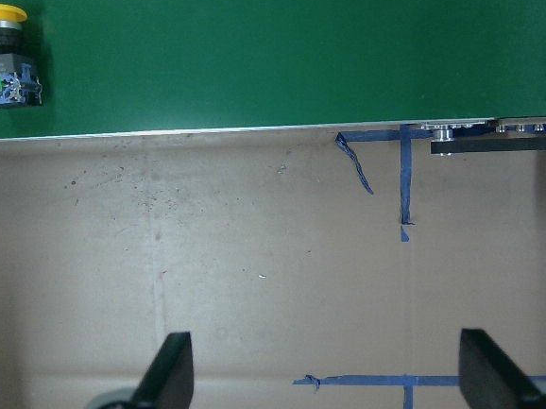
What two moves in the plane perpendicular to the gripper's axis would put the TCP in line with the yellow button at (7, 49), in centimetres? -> left: 23.6 and up: 14.1
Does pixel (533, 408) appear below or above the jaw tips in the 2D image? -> below
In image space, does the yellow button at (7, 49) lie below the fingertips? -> no
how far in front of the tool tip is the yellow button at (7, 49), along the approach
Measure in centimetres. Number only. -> 20.0
